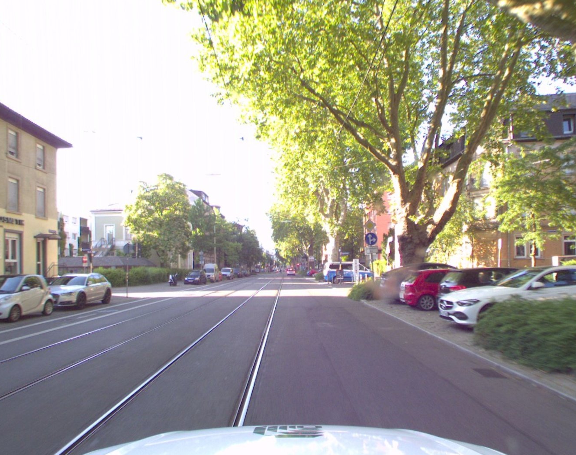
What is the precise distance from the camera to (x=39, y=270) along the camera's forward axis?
25.8 m

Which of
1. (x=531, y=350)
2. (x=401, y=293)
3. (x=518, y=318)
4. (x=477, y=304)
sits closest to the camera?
(x=531, y=350)

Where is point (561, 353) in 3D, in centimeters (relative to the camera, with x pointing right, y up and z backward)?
(389, -179, -591)

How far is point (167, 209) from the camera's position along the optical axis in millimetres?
58373

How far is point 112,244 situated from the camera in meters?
58.2

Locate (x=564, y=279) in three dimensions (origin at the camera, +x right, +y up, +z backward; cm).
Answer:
(632, -118, -962)

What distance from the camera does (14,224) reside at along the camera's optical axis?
23.3 metres

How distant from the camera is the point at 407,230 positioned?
19878 mm

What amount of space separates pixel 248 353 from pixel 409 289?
848 centimetres

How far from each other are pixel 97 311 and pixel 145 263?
106 feet

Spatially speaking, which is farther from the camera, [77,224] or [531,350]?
[77,224]

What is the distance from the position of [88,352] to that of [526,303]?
26.9 ft

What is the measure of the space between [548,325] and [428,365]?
6.15ft

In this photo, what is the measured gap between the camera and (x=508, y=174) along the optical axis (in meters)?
31.2

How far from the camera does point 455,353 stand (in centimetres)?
748

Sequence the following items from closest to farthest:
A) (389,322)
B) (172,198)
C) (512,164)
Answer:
(389,322)
(512,164)
(172,198)

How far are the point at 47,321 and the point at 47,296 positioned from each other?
1.92 meters

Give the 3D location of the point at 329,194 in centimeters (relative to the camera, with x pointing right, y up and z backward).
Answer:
(418, 321, -4318)

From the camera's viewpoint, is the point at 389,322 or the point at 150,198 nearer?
the point at 389,322

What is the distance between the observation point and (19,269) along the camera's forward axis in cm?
2356

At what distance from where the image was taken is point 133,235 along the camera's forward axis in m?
58.3

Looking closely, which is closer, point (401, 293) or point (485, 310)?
point (485, 310)

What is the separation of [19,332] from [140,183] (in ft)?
144
